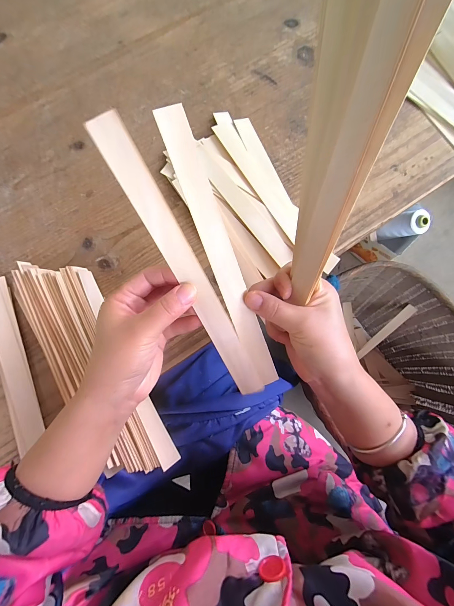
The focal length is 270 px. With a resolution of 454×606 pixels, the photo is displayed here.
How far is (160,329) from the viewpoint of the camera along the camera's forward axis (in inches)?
8.13

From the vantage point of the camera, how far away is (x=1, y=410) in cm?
30.7

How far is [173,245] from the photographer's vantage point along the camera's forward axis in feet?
0.674

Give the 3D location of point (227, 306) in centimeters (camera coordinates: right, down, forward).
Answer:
(0.0, 0.3, 23.4)

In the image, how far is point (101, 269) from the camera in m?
0.337

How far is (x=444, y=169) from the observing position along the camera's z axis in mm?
359

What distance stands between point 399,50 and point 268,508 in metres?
0.426

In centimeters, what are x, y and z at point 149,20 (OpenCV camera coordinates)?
(-12.4, -45.1, 42.5)

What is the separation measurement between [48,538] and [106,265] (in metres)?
0.263

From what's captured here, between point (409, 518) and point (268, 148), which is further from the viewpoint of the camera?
point (268, 148)

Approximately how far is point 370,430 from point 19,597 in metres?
0.280

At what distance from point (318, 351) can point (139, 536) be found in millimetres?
343

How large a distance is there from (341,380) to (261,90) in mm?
417

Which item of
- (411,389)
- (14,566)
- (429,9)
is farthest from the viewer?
(411,389)

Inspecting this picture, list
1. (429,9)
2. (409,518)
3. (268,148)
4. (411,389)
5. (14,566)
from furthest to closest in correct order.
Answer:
(411,389)
(268,148)
(409,518)
(14,566)
(429,9)

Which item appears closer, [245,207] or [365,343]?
[245,207]

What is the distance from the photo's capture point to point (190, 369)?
1.325 feet

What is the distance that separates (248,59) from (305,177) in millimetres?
336

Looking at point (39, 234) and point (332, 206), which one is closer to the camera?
point (332, 206)

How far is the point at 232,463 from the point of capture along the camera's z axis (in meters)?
0.353

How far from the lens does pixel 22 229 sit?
0.352m

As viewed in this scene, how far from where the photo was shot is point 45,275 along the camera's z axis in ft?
1.026

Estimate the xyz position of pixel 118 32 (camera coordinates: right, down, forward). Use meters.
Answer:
(-0.172, -0.430, 0.422)
